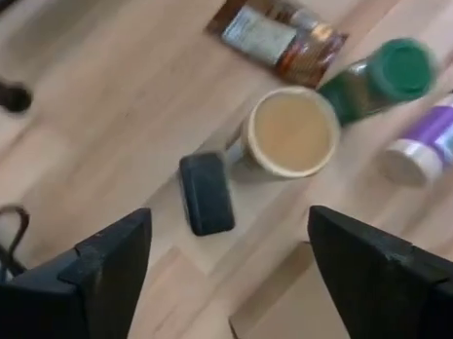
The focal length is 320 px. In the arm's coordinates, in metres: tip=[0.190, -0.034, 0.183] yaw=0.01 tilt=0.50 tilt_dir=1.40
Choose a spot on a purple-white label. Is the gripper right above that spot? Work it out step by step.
Purple-white label: at (444, 130)
Where the gripper would land: (196, 215)
Offset right in the picture ~ 0.224 m
Offset up in the picture ~ 0.075 m
Picture right, in the arm's axes = (cos(yaw), sin(yaw)) = (cos(0.01), sin(0.01)) = (1.000, 0.010)
Picture up, in the arm's axes = (-sin(yaw), cos(yaw)) = (-0.010, 1.000)
Move = offset right * picture right + offset up * picture up = 0.224 * (1.000, 0.010) + 0.075 * (-0.010, 1.000) = (0.223, 0.077) m
Goal = tip + move = (0.190, -0.034) + (0.223, 0.077) = (0.413, 0.043) m
Length of the move = sqrt(0.223**2 + 0.077**2) = 0.236 m
Lined up (within 0.02 m)? 0.236 >= 0.02, so no
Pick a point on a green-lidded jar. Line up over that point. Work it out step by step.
Green-lidded jar: at (388, 79)
Where the gripper would land: (196, 215)
Offset right in the picture ~ 0.127 m
Offset up in the picture ~ 0.092 m
Picture right, in the arm's axes = (cos(yaw), sin(yaw)) = (cos(0.01), sin(0.01)) = (1.000, 0.010)
Picture up, in the arm's axes = (-sin(yaw), cos(yaw)) = (-0.010, 1.000)
Move = offset right * picture right + offset up * picture up = 0.127 * (1.000, 0.010) + 0.092 * (-0.010, 1.000) = (0.126, 0.093) m
Goal = tip + move = (0.190, -0.034) + (0.126, 0.093) = (0.316, 0.059) m
Length of the move = sqrt(0.126**2 + 0.093**2) = 0.157 m
Lined up already (within 0.02 m)? 0.157 >= 0.02, so no
